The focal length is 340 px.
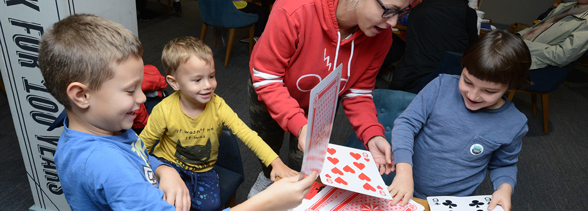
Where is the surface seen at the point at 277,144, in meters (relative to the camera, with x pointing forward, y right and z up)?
(1.80, -0.09, -0.21)

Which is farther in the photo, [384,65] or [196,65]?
[384,65]

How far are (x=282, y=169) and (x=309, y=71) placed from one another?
1.21ft

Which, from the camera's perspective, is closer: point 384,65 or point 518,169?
point 518,169

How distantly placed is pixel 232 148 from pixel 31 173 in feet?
3.23

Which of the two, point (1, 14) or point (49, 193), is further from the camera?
point (49, 193)

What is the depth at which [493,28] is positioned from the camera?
3346 millimetres

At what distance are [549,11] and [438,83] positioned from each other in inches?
143

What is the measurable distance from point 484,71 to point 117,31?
3.71 ft

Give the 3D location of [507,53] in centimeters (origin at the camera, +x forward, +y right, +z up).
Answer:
(113, 72, 18)

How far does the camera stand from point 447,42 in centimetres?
267

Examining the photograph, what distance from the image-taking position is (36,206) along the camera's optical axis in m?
1.74

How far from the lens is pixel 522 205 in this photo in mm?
2289

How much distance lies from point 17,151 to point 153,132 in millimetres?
1668

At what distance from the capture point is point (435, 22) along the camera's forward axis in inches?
104

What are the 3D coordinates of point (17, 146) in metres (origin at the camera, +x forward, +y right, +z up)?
(2.34, -1.92, -0.28)

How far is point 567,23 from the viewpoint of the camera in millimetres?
3039

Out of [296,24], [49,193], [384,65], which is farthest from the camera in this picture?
[384,65]

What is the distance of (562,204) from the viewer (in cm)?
234

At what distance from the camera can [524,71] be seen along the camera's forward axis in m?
1.16

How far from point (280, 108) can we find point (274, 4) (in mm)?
398

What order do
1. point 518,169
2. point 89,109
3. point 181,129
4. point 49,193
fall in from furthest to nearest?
point 518,169
point 49,193
point 181,129
point 89,109

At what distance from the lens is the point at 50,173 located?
5.11 ft
